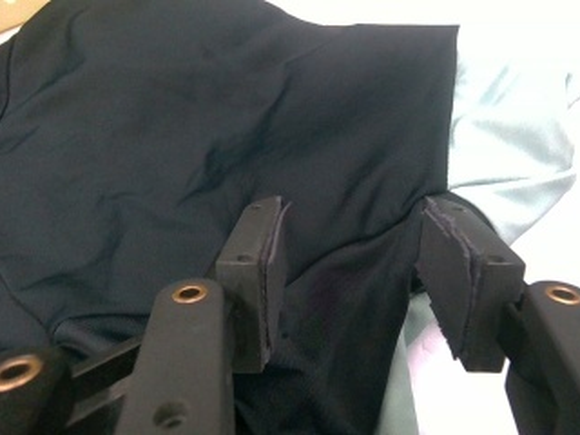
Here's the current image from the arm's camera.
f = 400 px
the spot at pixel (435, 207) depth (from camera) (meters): 0.094
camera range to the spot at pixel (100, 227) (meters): 0.183
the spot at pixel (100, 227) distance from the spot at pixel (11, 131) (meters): 0.092
